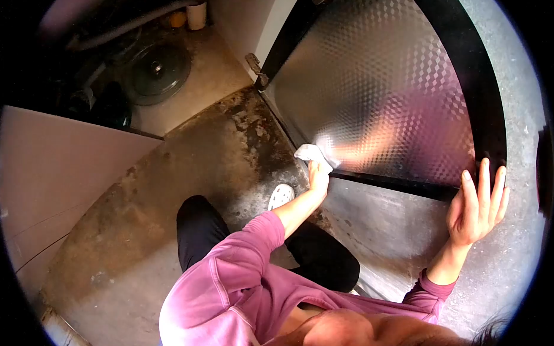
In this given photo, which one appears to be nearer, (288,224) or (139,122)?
(288,224)

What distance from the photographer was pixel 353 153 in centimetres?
52.5

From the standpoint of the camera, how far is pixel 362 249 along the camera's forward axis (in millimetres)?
641

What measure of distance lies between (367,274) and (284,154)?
2.430 feet

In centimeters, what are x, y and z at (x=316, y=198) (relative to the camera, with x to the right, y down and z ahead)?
(10.4, 6.7, 46.8)

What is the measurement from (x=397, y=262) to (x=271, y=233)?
444 mm

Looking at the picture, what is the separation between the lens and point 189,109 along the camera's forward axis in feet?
1.739

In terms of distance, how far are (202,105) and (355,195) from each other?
1.859 ft

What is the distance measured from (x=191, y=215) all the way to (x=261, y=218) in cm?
29.4

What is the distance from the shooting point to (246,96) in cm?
70.9

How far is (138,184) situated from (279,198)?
60.6 cm

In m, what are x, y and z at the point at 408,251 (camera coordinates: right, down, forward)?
(0.361, 0.214, 0.366)

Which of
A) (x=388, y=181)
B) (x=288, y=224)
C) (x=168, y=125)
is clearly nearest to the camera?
(x=388, y=181)

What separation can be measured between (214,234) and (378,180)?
466mm

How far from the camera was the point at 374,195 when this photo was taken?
1.389 ft

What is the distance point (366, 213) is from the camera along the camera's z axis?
500mm

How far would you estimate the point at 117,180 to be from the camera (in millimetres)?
567

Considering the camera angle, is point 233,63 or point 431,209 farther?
point 233,63

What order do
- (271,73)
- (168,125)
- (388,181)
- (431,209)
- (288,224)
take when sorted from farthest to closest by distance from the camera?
(168,125) > (271,73) > (288,224) > (388,181) > (431,209)

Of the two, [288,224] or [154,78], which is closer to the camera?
[288,224]

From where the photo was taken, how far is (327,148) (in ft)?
1.738

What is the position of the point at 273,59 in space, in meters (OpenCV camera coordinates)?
(-0.006, -0.283, 0.392)

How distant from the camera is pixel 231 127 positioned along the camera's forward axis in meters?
0.703
